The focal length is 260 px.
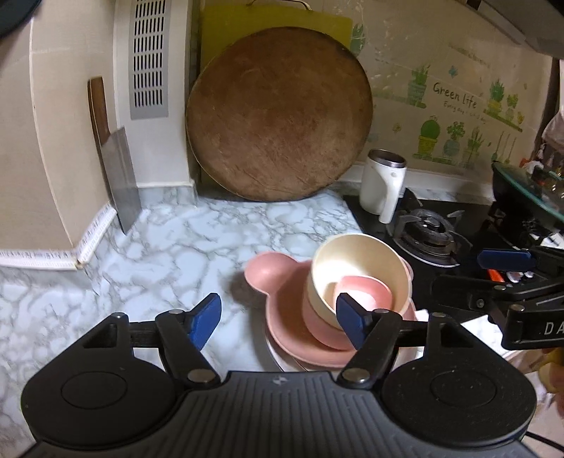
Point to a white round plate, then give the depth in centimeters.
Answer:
(279,356), 27.4 centimeters

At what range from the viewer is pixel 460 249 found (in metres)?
0.44

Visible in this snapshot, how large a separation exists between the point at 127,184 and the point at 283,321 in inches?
15.81

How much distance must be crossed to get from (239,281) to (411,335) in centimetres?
33.5

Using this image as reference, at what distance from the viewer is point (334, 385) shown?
5.6 centimetres

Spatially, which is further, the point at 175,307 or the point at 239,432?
the point at 175,307

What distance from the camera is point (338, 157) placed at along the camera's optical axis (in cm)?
56.2

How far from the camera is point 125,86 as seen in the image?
38.7cm

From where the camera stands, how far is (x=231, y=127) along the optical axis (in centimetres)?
46.7

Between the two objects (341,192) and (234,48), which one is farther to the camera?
(341,192)

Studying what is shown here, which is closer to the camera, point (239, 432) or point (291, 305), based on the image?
point (239, 432)

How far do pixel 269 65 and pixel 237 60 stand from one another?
6.0cm

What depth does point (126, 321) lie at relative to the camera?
0.09m

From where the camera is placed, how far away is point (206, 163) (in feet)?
1.65

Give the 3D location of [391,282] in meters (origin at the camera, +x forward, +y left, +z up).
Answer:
(0.287, -0.132, -0.056)

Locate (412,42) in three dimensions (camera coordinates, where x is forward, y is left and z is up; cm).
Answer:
(50.3, -36.3, 52.0)

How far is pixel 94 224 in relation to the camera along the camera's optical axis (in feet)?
1.22

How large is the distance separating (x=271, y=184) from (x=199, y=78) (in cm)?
27.4
